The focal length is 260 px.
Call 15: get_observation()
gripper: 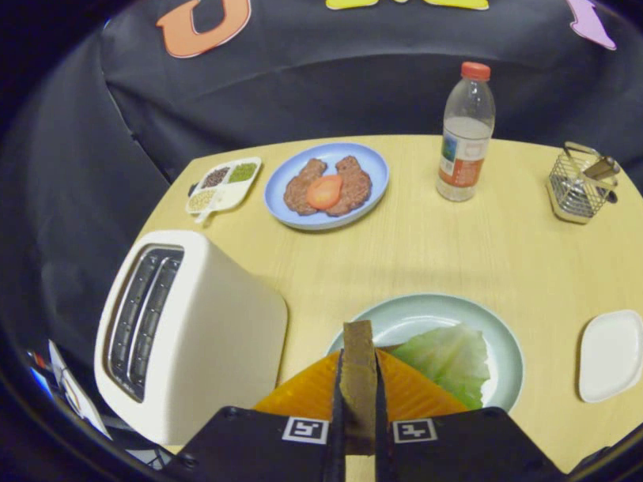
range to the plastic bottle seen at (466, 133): 9.6 inches
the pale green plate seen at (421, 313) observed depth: 9.7 inches
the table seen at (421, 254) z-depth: 12.1 inches
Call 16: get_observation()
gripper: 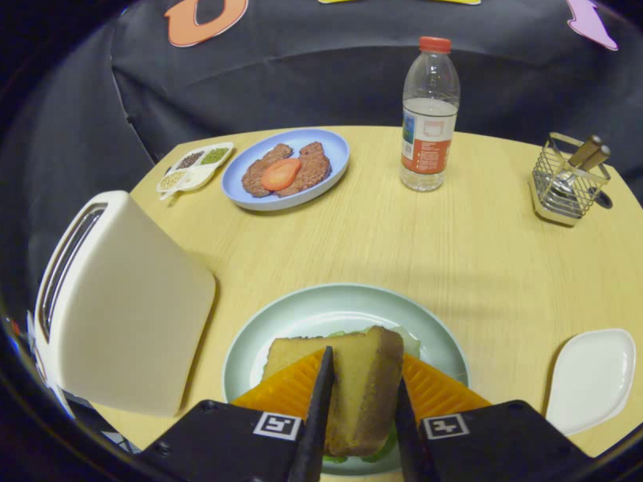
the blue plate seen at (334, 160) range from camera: 15.3 inches
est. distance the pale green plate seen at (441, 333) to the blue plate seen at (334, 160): 12.8 inches
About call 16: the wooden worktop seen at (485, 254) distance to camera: 9.6 inches
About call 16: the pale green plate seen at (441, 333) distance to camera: 7.0 inches
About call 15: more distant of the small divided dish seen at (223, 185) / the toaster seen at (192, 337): The small divided dish
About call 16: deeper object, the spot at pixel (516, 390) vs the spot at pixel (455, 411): The spot at pixel (516, 390)
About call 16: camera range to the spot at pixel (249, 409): 2.8 inches
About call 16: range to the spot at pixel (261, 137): 20.6 inches
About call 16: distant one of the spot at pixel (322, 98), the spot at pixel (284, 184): The spot at pixel (322, 98)
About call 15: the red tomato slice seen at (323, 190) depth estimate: 15.2 inches
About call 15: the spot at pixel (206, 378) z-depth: 5.5 inches
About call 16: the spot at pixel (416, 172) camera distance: 11.9 inches
